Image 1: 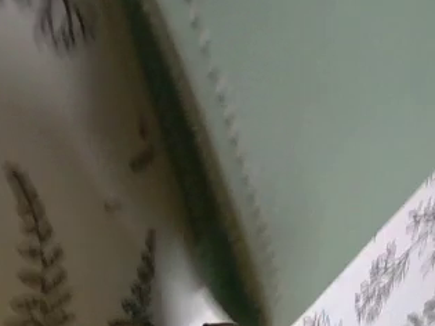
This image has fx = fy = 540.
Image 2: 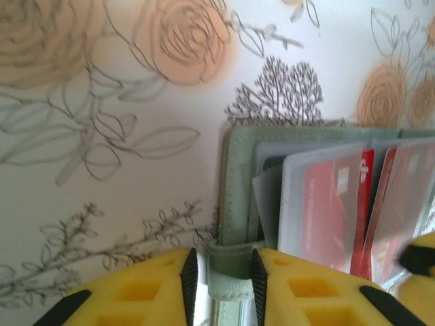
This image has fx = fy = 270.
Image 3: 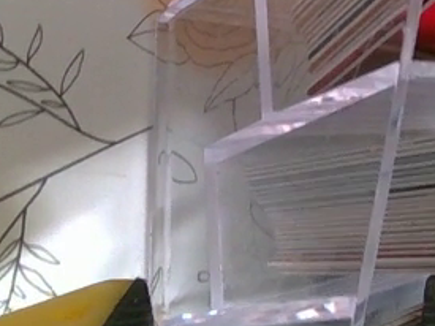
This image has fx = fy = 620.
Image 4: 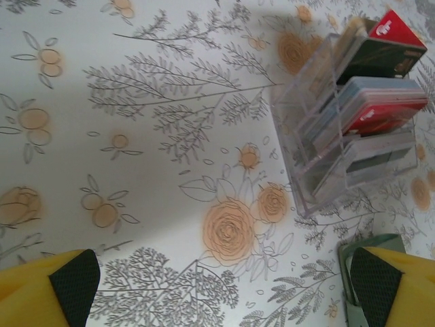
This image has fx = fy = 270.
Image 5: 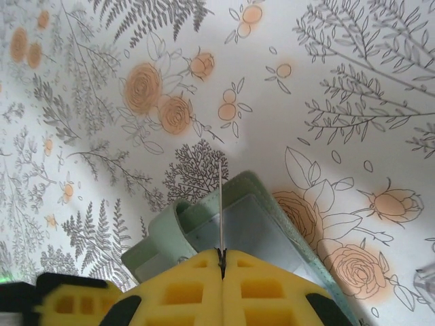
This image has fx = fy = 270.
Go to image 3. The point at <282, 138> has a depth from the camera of 10 centimeters.
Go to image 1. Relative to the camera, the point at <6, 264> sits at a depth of 7 centimeters.
